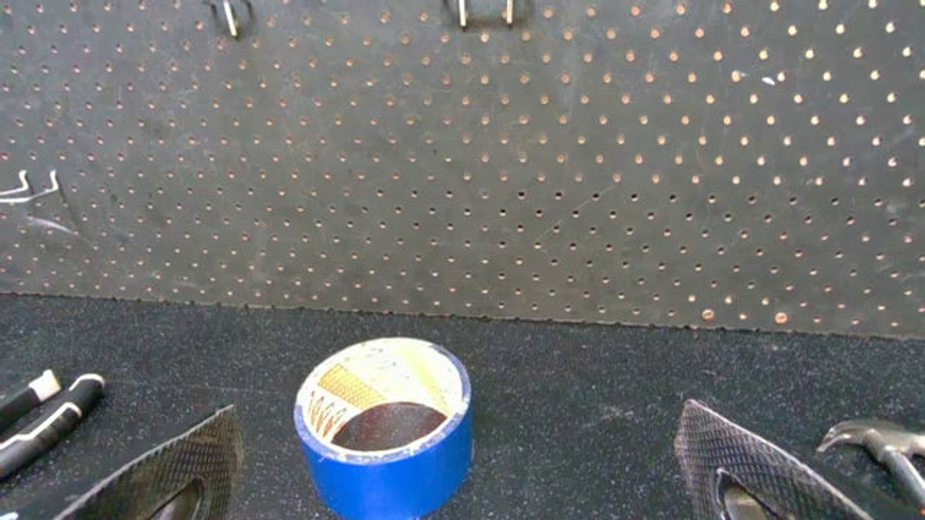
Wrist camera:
[request] gap between jaw tips and the tape at (385, 426)? Tell me briefly.
[reply] 20.8 centimetres from the fingertips.
